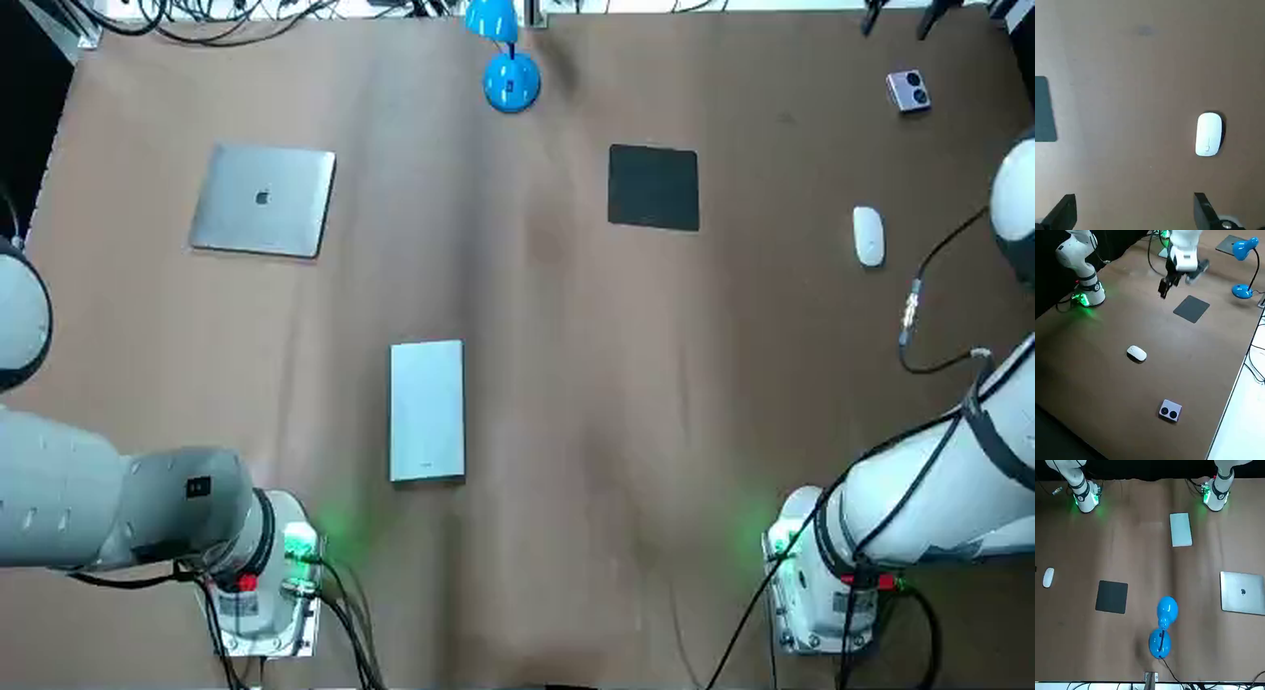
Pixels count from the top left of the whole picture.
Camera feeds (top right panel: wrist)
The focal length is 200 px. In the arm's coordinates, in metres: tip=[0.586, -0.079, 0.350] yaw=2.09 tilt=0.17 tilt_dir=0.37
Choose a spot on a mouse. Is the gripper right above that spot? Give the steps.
Mouse: at (1209, 133)
Going straight down, the gripper lands at: (1147, 107)
Gap right in the picture ≈ 0.149 m
Gap up in the picture ≈ -0.064 m
Picture right, in the arm's axes = (cos(yaw), sin(yaw)) = (cos(2.09), sin(2.09)) = (-0.496, 0.868)
Picture up, in the arm's axes = (-sin(yaw), cos(yaw)) = (-0.868, -0.496)
Move = gap right * picture right + gap up * picture up = 0.149 * (-0.496, 0.868) + (-0.064) * (-0.868, -0.496) = (-0.018, 0.161) m
Target = tip + move = (0.586, -0.079) + (-0.018, 0.161) = (0.568, 0.082) m
Distance to move = sqrt((-0.018)^2 + 0.161^2) = 0.162 m
Lined up (within 0.02 m)? 0.162 >= 0.02, so no
